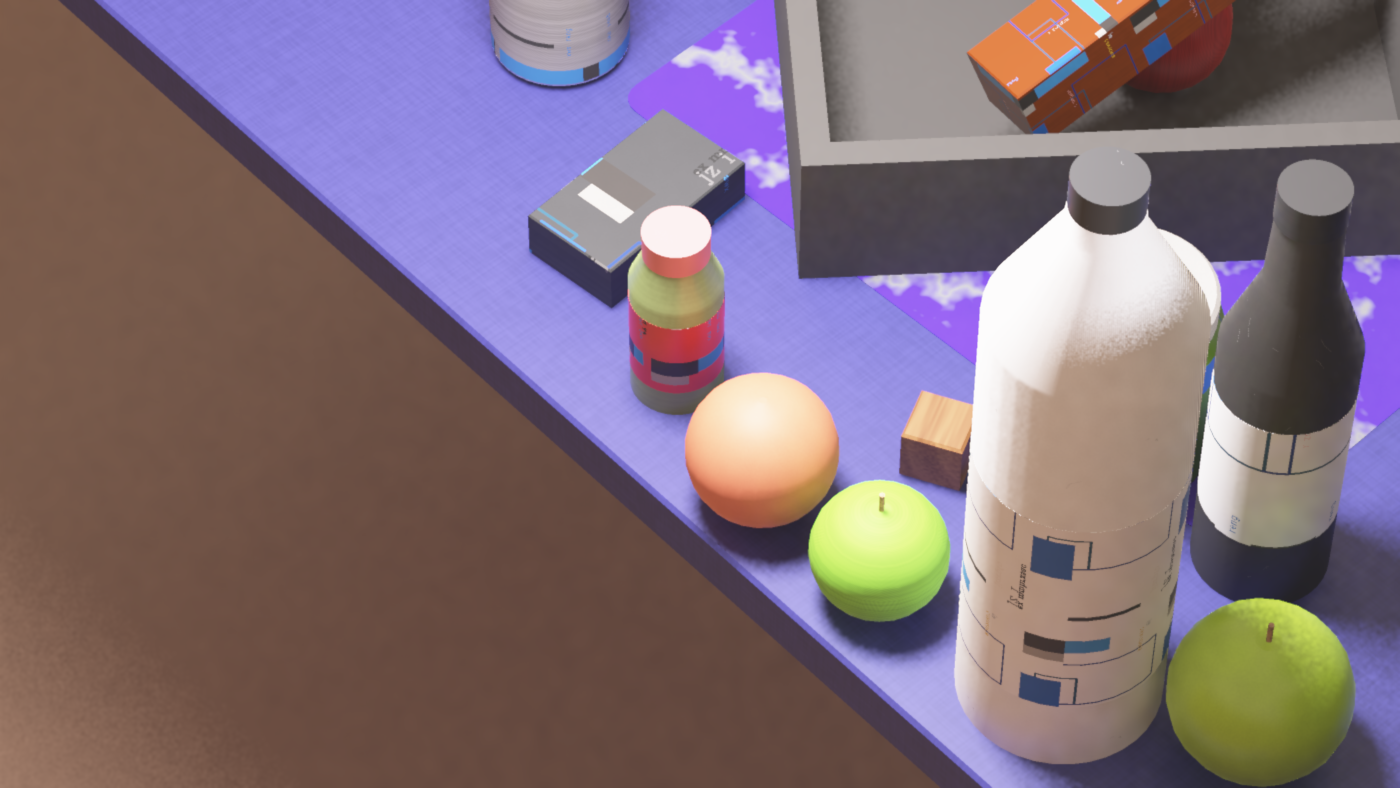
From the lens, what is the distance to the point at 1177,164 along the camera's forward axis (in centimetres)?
197.8

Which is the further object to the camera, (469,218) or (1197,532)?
(469,218)

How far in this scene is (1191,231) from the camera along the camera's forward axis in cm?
201.2

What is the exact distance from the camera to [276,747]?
284.9 cm

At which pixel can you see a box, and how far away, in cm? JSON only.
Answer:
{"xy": [625, 195], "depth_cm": 202.1}

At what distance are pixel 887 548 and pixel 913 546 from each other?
11mm

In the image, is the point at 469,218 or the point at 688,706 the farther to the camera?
the point at 688,706

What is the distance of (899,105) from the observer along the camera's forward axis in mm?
2089

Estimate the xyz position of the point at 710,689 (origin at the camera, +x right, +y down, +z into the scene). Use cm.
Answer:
(0.7, 19.1, 287.8)

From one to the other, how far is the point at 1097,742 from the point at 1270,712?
0.274ft

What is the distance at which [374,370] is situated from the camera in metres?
3.053

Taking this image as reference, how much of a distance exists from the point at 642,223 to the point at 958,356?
0.155m

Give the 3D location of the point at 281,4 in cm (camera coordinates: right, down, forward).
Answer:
(-20.1, -18.7, 213.7)

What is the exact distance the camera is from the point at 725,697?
9.430ft

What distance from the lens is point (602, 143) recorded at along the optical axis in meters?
2.078

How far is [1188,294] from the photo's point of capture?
1682 millimetres

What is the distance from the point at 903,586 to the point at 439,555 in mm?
1117
